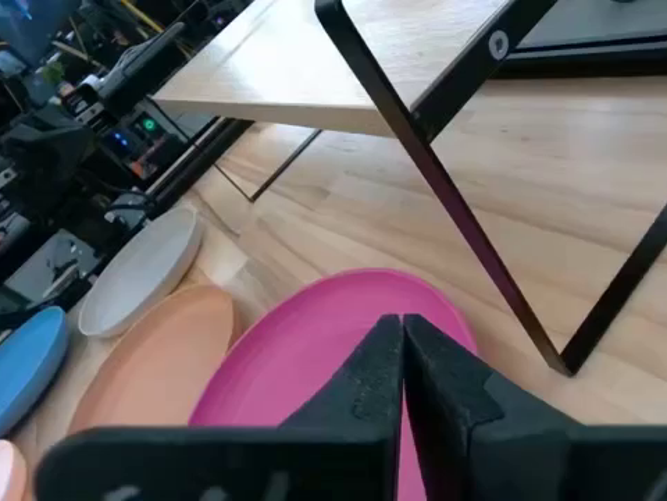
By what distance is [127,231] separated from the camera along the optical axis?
0.685 metres

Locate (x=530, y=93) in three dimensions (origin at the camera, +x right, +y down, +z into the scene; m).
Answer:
(0.159, -0.126, 0.354)

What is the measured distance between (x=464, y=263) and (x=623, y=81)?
0.173m

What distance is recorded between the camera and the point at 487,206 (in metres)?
0.300

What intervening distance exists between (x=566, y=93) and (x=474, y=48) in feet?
0.809

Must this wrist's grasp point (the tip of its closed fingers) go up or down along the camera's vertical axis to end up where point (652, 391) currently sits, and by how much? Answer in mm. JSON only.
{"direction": "down", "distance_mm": 39}

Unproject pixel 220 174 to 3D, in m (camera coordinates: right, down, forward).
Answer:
(-0.163, -0.110, 0.667)

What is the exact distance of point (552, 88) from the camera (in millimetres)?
340

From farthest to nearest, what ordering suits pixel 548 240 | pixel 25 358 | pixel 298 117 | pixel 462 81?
pixel 25 358 → pixel 548 240 → pixel 298 117 → pixel 462 81

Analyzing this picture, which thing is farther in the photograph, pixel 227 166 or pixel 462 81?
pixel 227 166

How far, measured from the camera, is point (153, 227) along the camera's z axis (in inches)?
26.03

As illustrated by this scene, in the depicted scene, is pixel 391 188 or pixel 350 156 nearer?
pixel 391 188

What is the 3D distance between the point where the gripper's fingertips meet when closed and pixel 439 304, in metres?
0.143

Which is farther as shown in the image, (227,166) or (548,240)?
(227,166)

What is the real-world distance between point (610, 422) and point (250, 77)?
24.3cm

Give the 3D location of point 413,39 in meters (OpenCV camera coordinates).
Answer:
(0.027, -0.072, 0.152)

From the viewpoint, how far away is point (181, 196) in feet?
2.319

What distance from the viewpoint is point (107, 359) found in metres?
0.447

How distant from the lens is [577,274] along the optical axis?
8.98 inches

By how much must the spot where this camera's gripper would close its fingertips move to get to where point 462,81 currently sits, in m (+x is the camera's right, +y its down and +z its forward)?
(0.020, -0.068, 0.020)

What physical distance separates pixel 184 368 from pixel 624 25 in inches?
16.85

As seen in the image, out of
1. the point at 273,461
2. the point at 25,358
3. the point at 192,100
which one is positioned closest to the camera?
the point at 273,461

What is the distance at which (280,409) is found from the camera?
285mm

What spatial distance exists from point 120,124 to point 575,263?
547 millimetres

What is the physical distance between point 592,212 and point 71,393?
51.3cm

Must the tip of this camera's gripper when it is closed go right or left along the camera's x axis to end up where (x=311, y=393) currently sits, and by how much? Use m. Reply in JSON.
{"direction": "left", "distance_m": 0.030}

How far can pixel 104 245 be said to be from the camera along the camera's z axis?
677 mm
